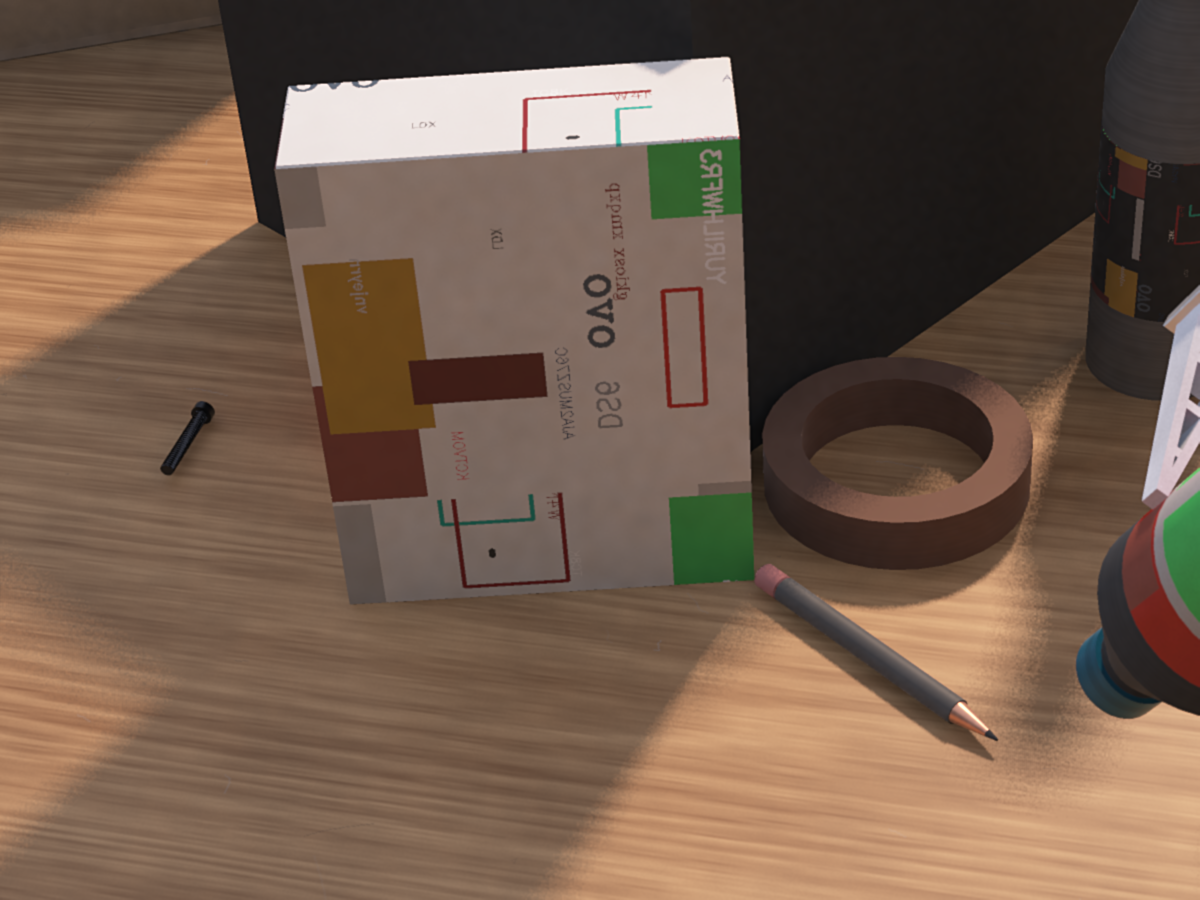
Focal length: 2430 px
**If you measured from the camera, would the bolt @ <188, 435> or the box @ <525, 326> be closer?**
The box

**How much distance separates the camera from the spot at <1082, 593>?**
920 millimetres

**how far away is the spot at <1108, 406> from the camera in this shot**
1009 millimetres

